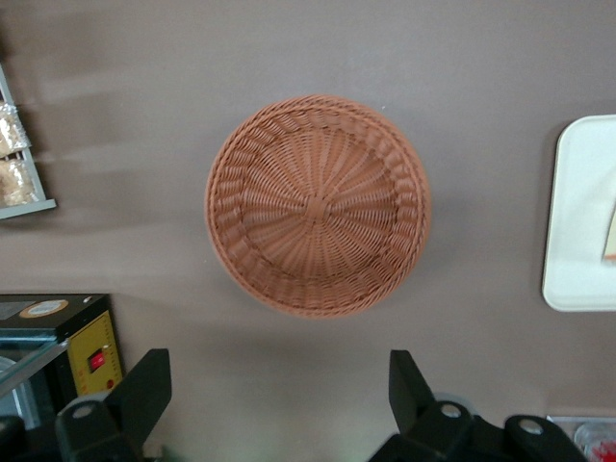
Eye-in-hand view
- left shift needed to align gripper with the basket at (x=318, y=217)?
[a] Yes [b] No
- [b]
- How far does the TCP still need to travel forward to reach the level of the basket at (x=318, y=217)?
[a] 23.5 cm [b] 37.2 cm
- [b]
